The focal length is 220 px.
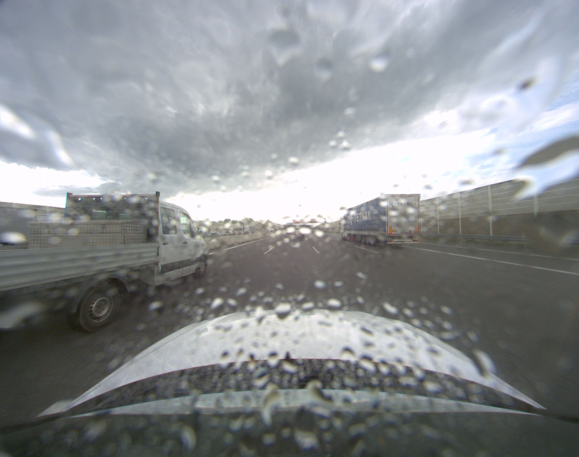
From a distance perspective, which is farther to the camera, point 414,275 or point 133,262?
point 414,275

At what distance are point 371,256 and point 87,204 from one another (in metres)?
11.2

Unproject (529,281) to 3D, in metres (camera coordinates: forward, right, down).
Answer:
(5.99, 6.53, 1.48)

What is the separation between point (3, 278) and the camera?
2.24 m

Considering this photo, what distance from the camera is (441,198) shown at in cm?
2906

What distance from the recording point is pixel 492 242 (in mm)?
19655

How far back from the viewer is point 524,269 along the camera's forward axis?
7.66m

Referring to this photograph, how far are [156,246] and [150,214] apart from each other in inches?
27.9

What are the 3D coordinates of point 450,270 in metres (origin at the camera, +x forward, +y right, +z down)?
(7.61, 5.51, 1.50)

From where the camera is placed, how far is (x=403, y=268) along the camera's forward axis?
8179mm

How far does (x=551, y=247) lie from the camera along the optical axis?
15076 mm

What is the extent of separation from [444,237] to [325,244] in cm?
1674

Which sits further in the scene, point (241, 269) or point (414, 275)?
point (241, 269)

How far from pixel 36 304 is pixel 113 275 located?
2.87ft

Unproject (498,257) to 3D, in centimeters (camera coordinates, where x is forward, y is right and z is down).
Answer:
(1053, 994, 147)

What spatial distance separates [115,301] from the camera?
3.73 metres

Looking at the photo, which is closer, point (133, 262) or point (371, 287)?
point (133, 262)

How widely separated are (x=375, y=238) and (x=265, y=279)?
1403cm

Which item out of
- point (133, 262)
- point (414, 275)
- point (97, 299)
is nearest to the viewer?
point (97, 299)

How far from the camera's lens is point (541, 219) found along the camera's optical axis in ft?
55.7

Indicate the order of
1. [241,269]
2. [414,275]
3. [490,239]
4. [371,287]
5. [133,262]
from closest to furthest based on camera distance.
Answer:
[133,262] → [371,287] → [414,275] → [241,269] → [490,239]

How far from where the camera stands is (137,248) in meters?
4.21

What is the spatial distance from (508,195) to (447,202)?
8.04 m
